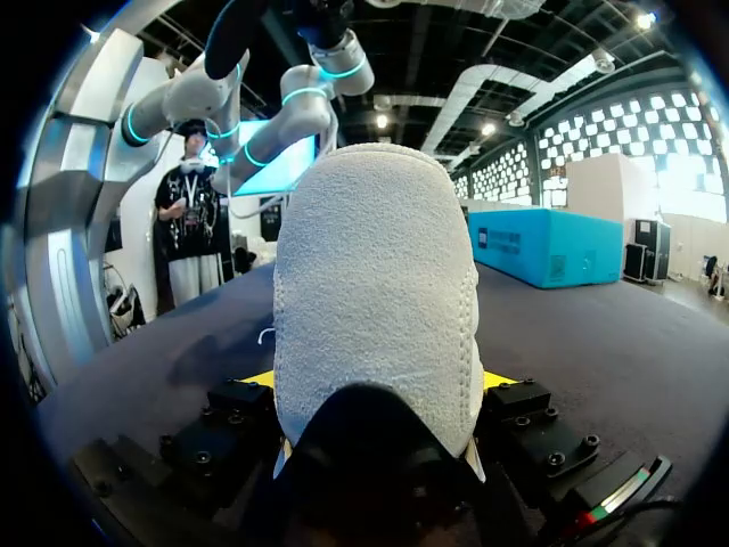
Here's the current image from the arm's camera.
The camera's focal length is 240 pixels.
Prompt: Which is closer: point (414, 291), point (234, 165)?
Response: point (414, 291)

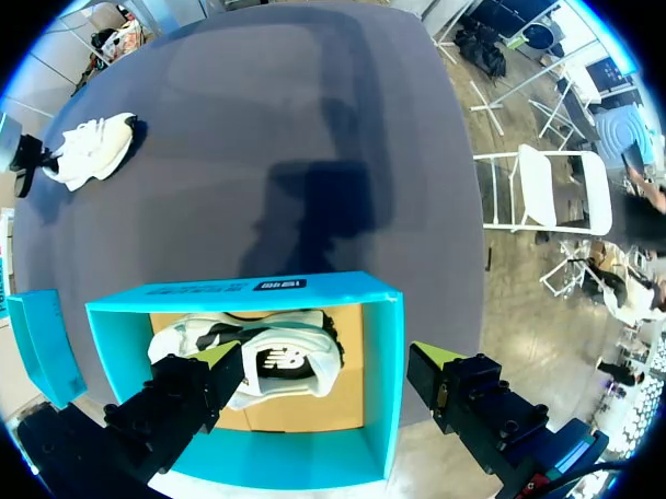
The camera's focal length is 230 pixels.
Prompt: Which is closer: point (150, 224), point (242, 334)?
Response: point (242, 334)

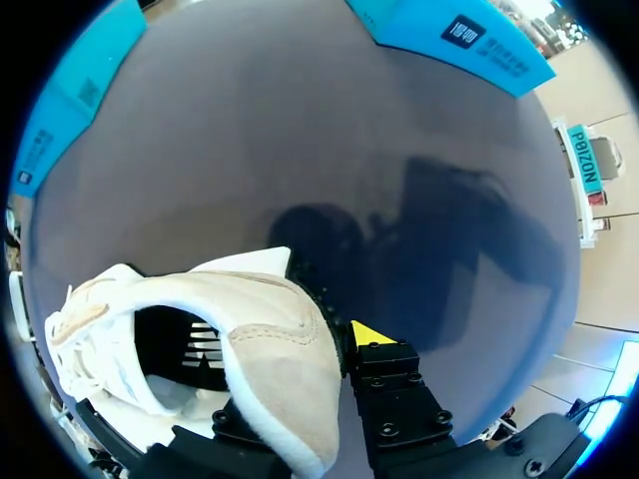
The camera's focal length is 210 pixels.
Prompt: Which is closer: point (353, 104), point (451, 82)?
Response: point (353, 104)

